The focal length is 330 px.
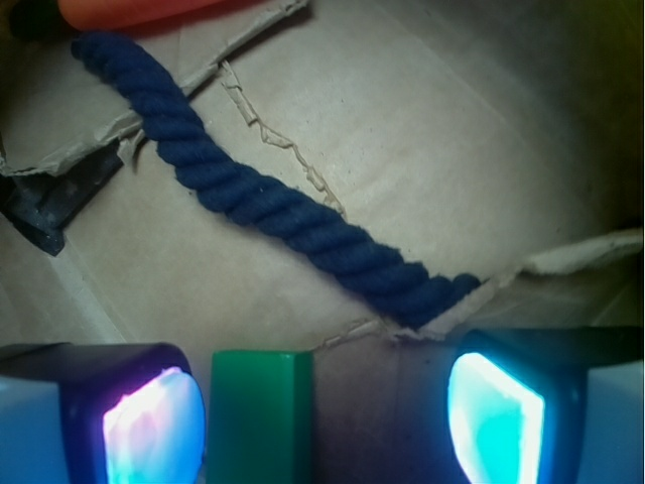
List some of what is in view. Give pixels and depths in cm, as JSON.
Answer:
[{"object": "green block", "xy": [261, 414], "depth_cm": 9.6}]

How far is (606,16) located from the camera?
8.5 centimetres

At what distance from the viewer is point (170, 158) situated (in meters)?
0.105

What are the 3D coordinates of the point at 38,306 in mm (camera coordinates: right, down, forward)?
(-108, 24, 126)

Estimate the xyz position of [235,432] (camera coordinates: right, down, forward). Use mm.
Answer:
(-21, 56, 97)

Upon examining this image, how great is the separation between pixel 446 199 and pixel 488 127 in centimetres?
2.8

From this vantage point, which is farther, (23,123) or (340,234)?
(23,123)

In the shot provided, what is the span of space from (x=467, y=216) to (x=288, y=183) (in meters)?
0.061

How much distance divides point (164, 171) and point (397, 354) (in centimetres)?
10.8

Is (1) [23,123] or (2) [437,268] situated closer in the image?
(2) [437,268]

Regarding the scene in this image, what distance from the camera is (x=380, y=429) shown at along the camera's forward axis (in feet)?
0.362

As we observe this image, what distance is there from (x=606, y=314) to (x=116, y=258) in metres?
0.169

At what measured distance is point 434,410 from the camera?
0.108m

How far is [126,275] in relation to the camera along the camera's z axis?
0.416 feet

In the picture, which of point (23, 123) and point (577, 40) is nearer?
point (577, 40)

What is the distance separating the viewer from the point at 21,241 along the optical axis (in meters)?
0.130

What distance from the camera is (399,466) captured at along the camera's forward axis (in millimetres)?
109

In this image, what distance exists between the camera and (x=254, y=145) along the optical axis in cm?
12.0
